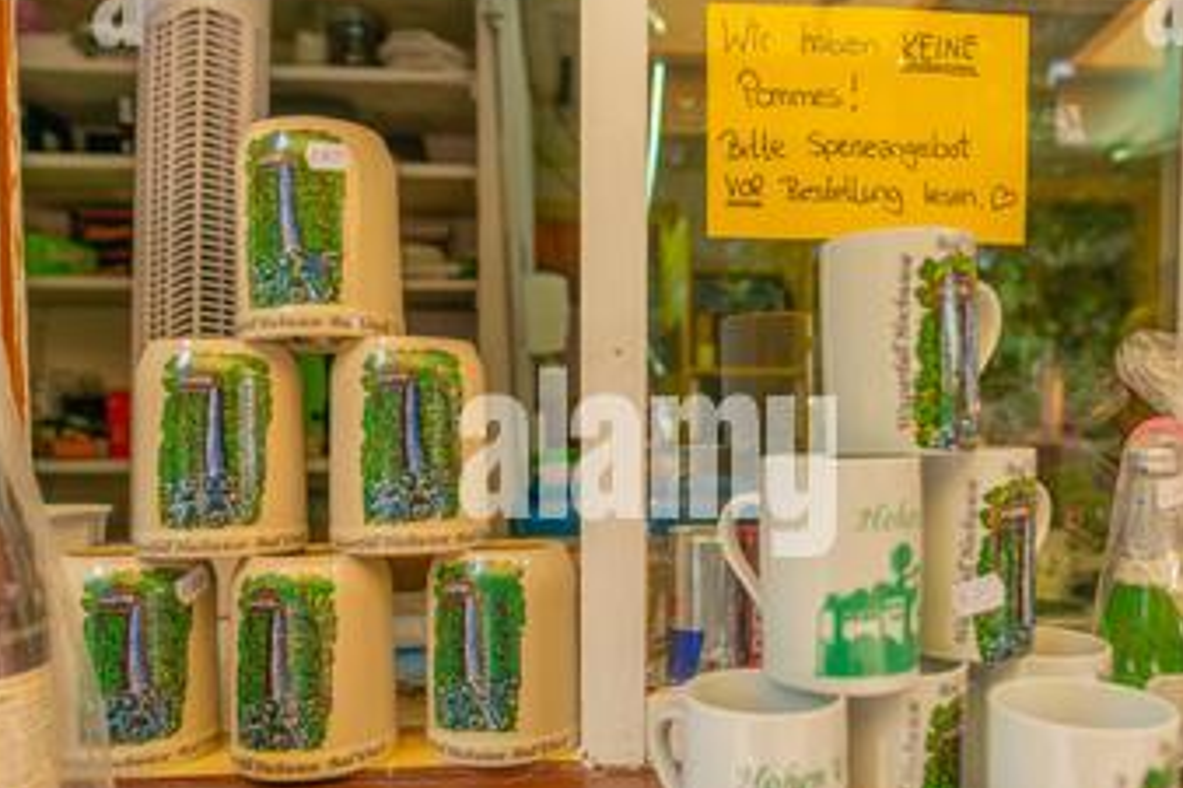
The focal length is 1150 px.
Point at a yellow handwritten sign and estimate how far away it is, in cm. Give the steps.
Position in the image: (866, 120)
Endpoints: (708, 117), (1023, 124)
Size in the image = sqrt((1023 - 708)**2 + (124 - 117)**2) = 315 px
Actual size ~ 18.0 cm
Depth = focal length * actual size / size in the image = 1150 * 18.0 / 315 = 65.7 cm
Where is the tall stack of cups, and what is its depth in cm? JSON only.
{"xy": [887, 642], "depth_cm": 47.4}
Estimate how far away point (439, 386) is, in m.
0.606
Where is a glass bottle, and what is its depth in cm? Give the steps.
Position in the image: (1149, 572)
Endpoints: (1146, 684), (1156, 446)
Size in the image = sqrt((1156 - 1146)**2 + (684 - 446)**2) = 238 px
Actual size ~ 12.9 cm
Depth = focal length * actual size / size in the image = 1150 * 12.9 / 238 = 62.3 cm
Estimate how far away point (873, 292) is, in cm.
51.1
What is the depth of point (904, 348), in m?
0.505
